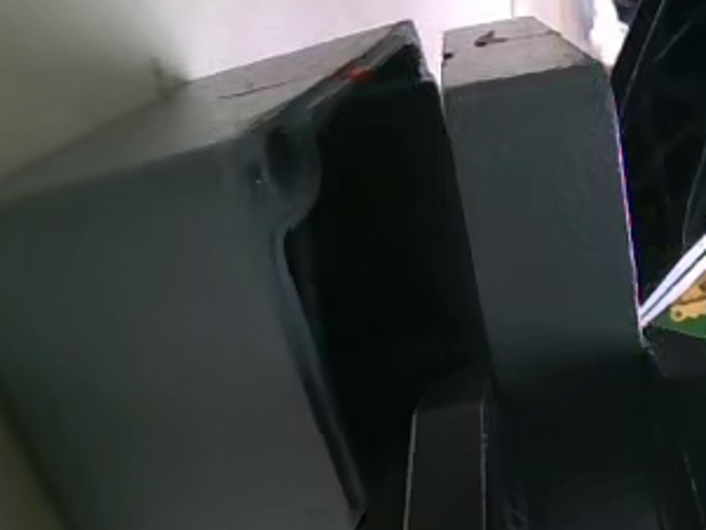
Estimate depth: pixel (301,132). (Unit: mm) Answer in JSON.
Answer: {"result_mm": 96}
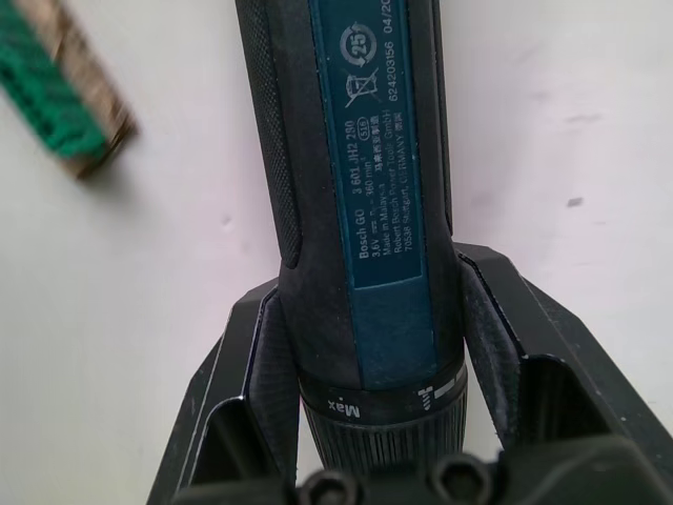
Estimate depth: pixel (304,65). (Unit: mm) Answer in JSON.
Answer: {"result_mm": 64}
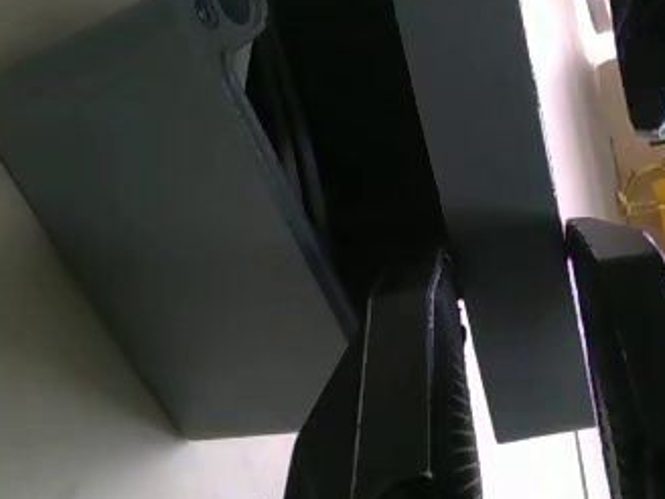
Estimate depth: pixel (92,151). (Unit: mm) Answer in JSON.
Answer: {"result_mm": 104}
